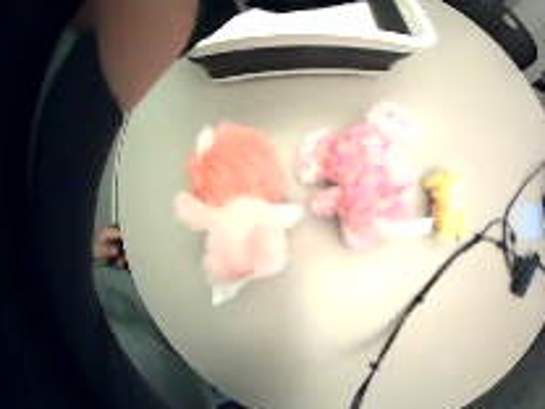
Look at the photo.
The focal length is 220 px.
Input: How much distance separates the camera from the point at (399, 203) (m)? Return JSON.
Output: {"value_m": 0.196}
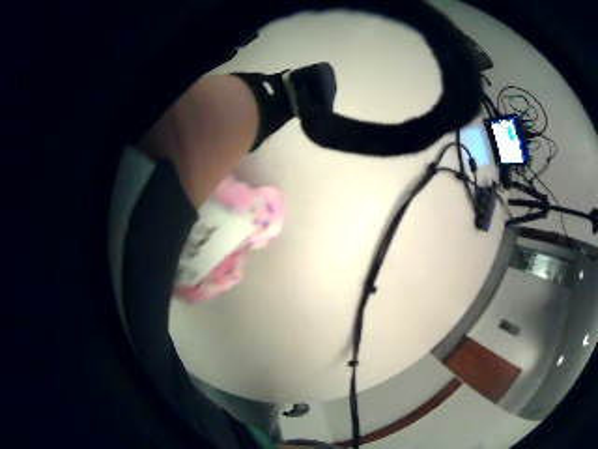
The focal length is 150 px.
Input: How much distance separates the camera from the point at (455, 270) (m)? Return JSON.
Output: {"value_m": 0.215}
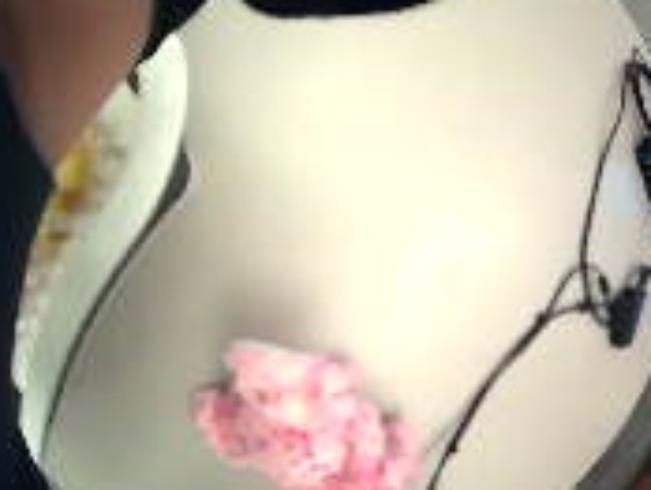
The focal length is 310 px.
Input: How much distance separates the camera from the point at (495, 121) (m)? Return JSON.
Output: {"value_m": 0.225}
